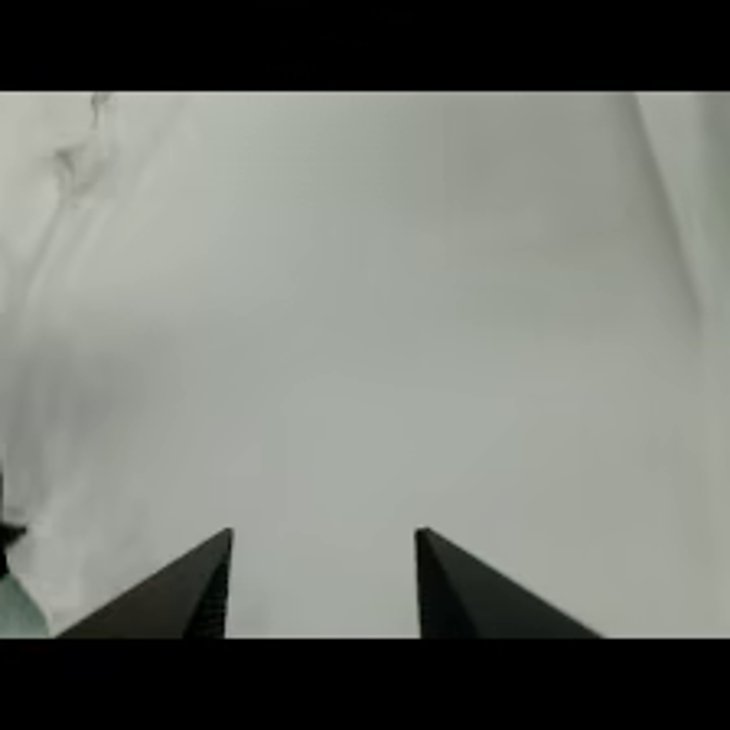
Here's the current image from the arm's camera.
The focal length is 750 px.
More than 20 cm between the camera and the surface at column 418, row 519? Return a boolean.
true

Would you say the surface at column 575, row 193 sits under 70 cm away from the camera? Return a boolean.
true

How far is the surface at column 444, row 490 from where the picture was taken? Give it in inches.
I'd estimate 13 in.

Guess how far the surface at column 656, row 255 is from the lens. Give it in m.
0.25 m or so.

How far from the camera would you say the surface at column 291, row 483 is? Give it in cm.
Somewhere near 40 cm.

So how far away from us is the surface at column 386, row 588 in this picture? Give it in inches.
Maybe 14 in.

